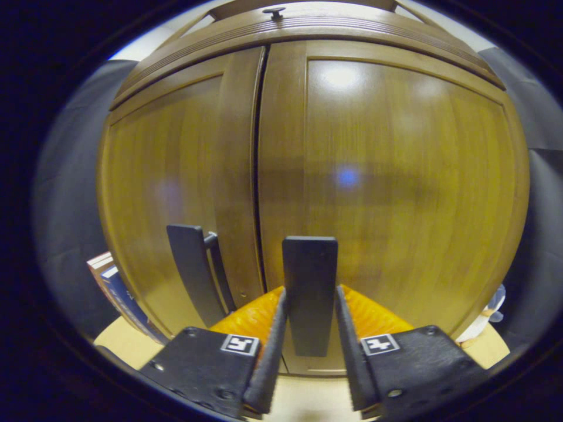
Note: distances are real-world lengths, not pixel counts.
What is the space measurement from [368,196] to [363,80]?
12.0 centimetres

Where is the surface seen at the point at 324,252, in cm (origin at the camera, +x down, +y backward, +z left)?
(3.0, -11.4, -2.6)

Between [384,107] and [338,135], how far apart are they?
0.172 ft

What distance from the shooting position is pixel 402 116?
0.115 metres

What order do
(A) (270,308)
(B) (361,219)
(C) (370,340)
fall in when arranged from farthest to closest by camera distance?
(B) (361,219) > (A) (270,308) > (C) (370,340)

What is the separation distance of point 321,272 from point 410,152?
0.131 meters

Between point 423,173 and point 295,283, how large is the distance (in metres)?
0.146

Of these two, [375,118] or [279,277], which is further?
[279,277]

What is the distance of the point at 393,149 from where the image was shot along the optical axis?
0.125 m

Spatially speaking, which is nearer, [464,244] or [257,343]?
[257,343]

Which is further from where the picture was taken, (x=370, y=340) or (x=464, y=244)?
(x=464, y=244)

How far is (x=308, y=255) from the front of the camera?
0.380ft

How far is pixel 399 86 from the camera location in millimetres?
107

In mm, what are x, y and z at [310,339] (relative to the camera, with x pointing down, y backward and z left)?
(131, -130, -20)

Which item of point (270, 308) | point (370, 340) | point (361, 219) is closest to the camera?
point (370, 340)

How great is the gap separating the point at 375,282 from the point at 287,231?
0.104 metres

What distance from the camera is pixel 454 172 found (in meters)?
0.115

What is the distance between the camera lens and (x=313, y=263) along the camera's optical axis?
0.116 m

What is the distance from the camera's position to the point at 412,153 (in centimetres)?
12.2

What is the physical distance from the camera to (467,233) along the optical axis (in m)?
0.124

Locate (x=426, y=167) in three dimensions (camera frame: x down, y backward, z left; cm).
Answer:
(-4.4, -12.2, -12.1)

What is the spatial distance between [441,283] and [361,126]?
0.693 feet

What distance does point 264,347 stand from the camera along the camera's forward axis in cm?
6.5
